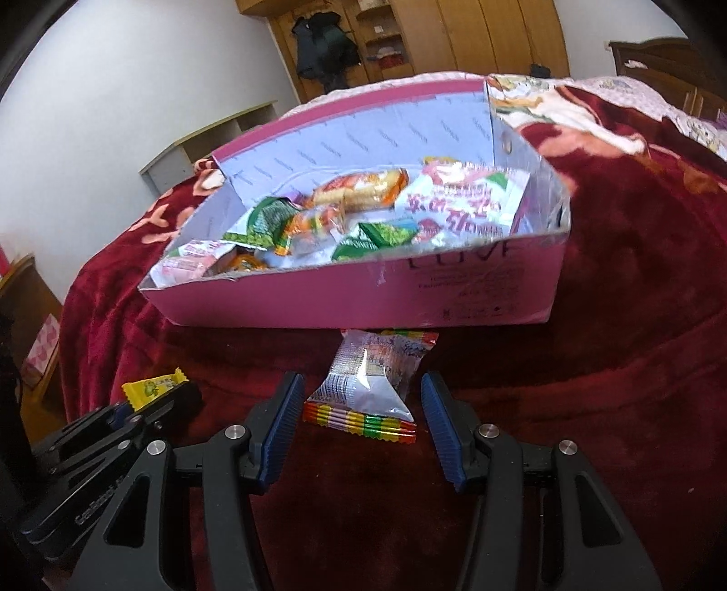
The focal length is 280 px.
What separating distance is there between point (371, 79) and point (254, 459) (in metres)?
3.442

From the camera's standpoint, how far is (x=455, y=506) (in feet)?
0.251

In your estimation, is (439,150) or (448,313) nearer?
(448,313)

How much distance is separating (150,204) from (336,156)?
160.3 cm

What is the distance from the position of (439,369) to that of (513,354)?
0.114 feet

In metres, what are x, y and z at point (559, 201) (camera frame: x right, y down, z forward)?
(0.079, -0.042, 0.087)

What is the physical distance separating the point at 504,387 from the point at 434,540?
6.8cm

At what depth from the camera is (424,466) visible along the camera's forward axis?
9.1 cm

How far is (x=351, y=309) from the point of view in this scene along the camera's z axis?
5.00 inches

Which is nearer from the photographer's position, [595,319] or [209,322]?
[595,319]

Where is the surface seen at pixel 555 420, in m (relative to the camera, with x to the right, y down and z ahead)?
(0.075, 0.045, 0.084)

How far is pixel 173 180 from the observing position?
1.160m

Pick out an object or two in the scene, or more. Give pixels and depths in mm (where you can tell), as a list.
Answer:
- silver snack packet (370, 382): 105 mm
- red blanket (614, 364)

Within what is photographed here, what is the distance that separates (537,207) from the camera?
0.127 meters

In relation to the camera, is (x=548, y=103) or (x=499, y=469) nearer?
(x=499, y=469)

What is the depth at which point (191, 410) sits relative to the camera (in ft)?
0.434

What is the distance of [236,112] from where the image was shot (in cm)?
176.8

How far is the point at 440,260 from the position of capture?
3.76 inches
